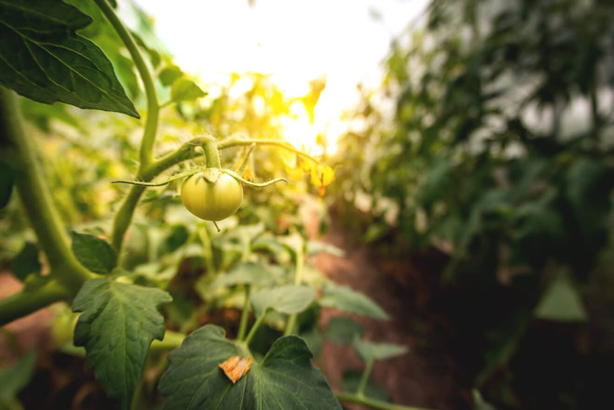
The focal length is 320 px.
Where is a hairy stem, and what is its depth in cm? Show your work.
Pixel: (296, 282)
Edges: (287, 335), (302, 244)
Size in the image = sqrt((302 - 287)^2 + (335 - 244)^2) = 92 px
Physical size: about 5.3 cm
Depth = focal length * physical size / size in the image = 320 * 5.3 / 92 = 18.4 cm
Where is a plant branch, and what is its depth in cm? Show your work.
Pixel: (263, 142)
Edges: (220, 141), (318, 161)
Size in the image = sqrt((318 - 220)^2 + (161 - 141)^2) = 100 px
Physical size: about 3.9 cm
Depth = focal length * physical size / size in the image = 320 * 3.9 / 100 = 12.5 cm
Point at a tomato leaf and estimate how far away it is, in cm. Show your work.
Pixel: (350, 301)
Edges: (322, 290), (389, 317)
Size in the image = sqrt((389 - 322)^2 + (317 - 290)^2) = 72 px
Physical size: about 3.8 cm
Depth = focal length * physical size / size in the image = 320 * 3.8 / 72 = 16.9 cm
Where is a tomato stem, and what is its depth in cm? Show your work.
Pixel: (244, 315)
Edges: (241, 340), (249, 284)
Size in the image = sqrt((249 - 241)^2 + (340 - 284)^2) = 57 px
Physical size: about 2.6 cm
Depth = focal length * physical size / size in the image = 320 * 2.6 / 57 = 14.6 cm
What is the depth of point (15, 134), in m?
0.13
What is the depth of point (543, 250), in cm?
24.8
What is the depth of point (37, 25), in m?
0.09
